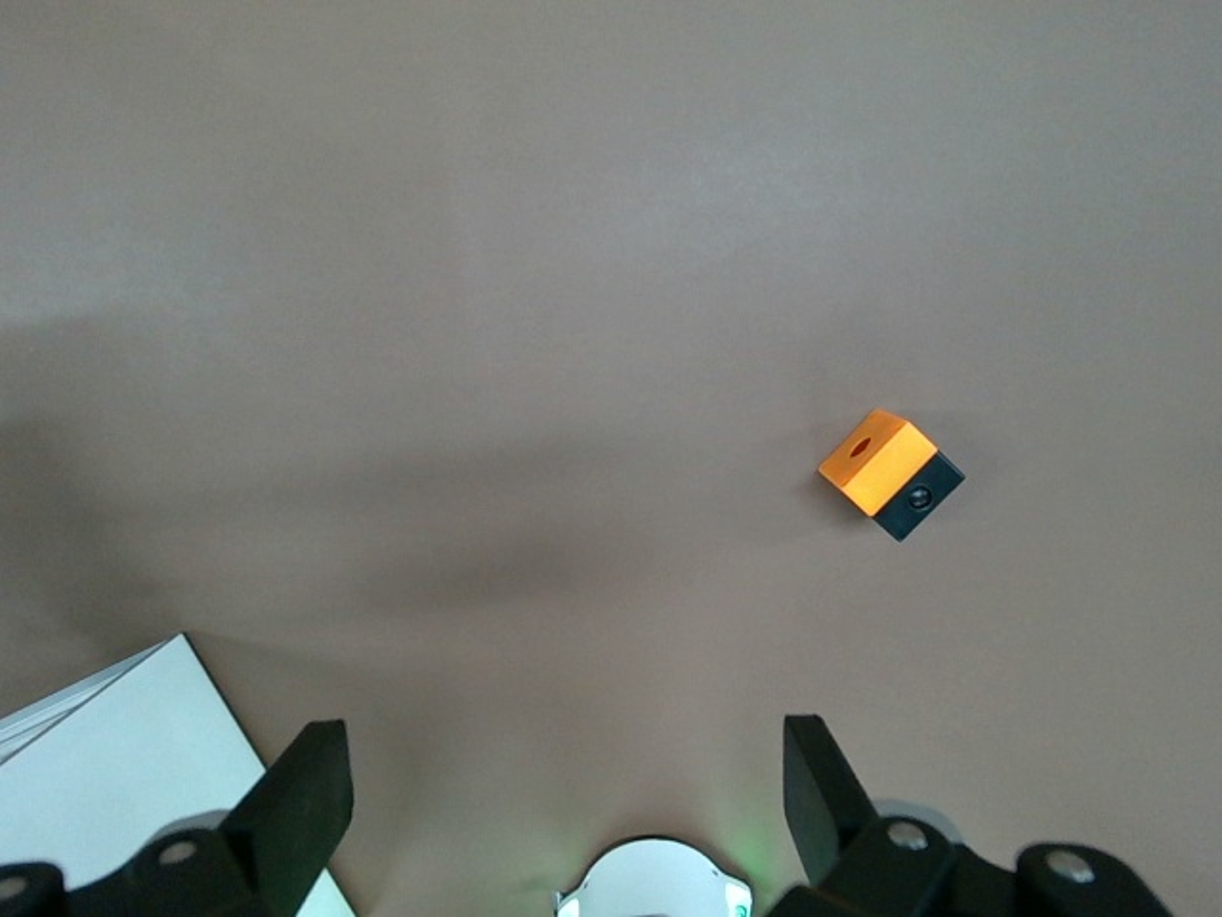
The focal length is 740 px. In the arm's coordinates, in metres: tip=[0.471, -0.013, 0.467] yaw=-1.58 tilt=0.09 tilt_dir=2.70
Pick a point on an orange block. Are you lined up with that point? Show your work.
Orange block: pixel (881, 457)
Going straight down, the gripper lands at: (617, 425)
Error right in the picture ≈ 0.199 m
Error up in the picture ≈ -0.015 m
Picture right, in the arm's axes = (cos(yaw), sin(yaw)) = (cos(-1.58), sin(-1.58)) = (-0.009, -1.000)
Picture up, in the arm's axes = (-sin(yaw), cos(yaw)) = (1.000, -0.009)
Move = error right × picture right + error up × picture up = 0.199 × (-0.009, -1.000) + (-0.015) × (1.000, -0.009) = (-0.017, -0.199) m
Goal = tip + move = (0.471, -0.013) + (-0.017, -0.199) = (0.454, -0.212) m
Distance to move = √((-0.017)² + (-0.199)²) = 0.200 m
Lined up (within 0.02 m)? 0.200 ≥ 0.02, so no
